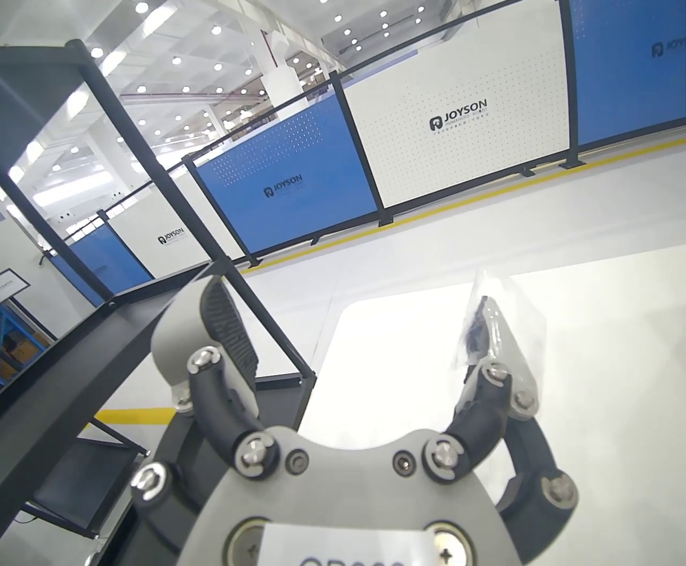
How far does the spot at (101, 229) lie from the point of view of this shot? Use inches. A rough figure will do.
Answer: Around 102 in.
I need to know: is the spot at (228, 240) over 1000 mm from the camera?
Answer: yes
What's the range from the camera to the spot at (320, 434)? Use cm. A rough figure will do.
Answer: Estimated at 27 cm.
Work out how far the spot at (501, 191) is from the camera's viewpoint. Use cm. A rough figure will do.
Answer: I'd estimate 191 cm.
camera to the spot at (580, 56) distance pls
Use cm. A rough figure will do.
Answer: Roughly 143 cm from the viewpoint.
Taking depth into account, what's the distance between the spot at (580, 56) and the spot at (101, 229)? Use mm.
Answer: Straight line: 4392 mm.
